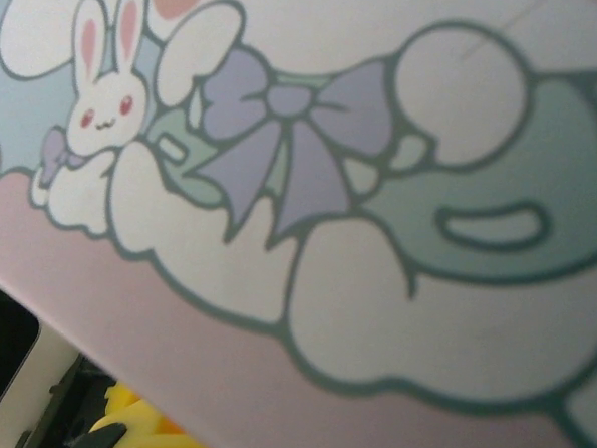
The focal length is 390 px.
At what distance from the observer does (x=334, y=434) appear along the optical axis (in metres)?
0.05

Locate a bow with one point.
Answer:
(298, 129)

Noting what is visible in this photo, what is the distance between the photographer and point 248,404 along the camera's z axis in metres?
0.06

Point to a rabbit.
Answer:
(100, 83)

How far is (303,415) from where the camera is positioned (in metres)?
0.05

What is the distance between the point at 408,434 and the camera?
0.157 ft
